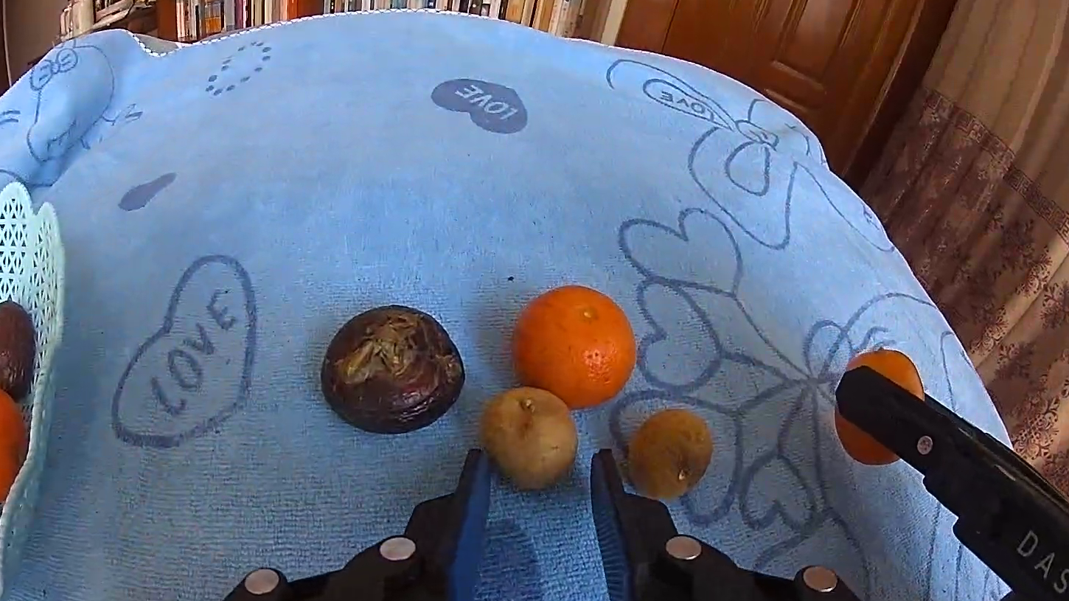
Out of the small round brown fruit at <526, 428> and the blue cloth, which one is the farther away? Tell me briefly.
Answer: Farther: the blue cloth
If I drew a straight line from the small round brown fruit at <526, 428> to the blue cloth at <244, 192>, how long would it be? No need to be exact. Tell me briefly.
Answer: 0.17 metres
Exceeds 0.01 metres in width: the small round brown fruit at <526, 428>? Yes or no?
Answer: yes
